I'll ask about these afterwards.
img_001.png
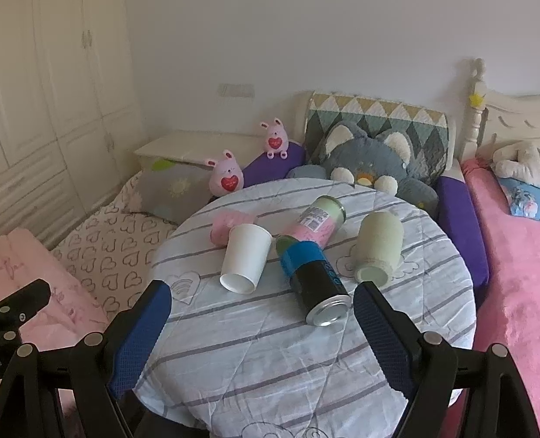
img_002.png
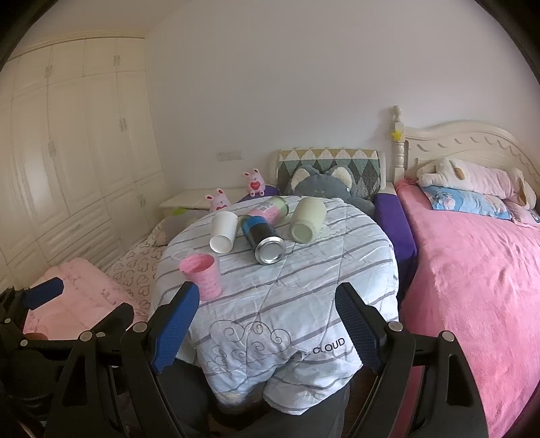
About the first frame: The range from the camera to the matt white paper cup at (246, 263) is 371 mm.
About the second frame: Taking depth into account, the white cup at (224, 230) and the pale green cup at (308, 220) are 186 mm apart.
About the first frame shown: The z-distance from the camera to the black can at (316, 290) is 324 mm.
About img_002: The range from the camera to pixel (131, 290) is 1024 mm.
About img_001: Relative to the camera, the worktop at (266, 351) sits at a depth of 313 mm.
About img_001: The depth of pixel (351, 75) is 1156 mm.
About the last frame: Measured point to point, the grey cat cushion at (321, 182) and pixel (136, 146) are 1871 mm apart.
